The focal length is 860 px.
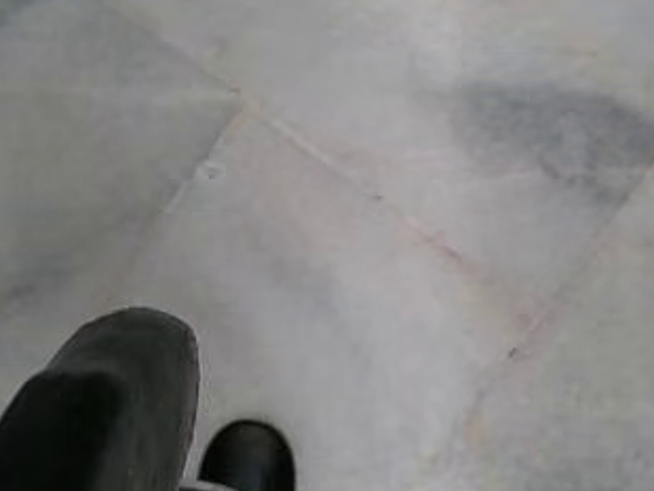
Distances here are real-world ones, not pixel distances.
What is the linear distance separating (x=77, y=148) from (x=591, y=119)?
39.5 centimetres

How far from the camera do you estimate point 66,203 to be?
0.64 m

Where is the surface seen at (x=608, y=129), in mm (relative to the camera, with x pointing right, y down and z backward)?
(218, -90, -665)

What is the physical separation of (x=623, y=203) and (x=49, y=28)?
46.1cm

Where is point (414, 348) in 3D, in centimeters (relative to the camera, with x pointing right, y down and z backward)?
(6.5, 7.7, -63.7)

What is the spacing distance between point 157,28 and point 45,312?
9.13 inches

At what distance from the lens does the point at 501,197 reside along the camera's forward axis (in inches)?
25.76

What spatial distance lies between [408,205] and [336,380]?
0.14 m

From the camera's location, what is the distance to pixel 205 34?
0.66 meters

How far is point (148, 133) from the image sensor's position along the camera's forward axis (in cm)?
65.2

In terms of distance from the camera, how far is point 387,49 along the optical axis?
0.66 metres

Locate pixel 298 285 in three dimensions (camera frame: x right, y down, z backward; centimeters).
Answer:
(-2.1, 3.0, -64.1)

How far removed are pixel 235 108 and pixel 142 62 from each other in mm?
80

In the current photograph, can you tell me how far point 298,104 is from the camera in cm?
65.6

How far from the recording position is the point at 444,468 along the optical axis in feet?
2.05

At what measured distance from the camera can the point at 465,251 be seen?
0.65 meters

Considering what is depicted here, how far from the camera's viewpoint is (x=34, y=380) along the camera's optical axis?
0.07 m

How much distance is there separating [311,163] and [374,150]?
0.161 feet
